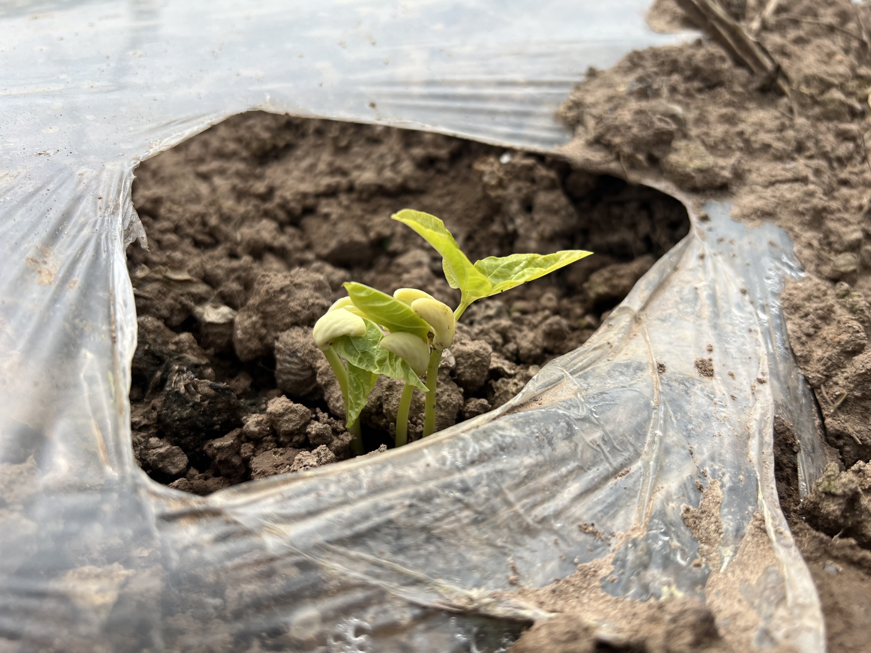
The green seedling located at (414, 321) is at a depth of twenty-three centimetres.
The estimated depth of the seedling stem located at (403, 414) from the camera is twenty-five centimetres.
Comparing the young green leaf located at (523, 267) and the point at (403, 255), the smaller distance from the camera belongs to the young green leaf located at (523, 267).
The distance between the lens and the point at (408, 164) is thirty-eight centimetres.
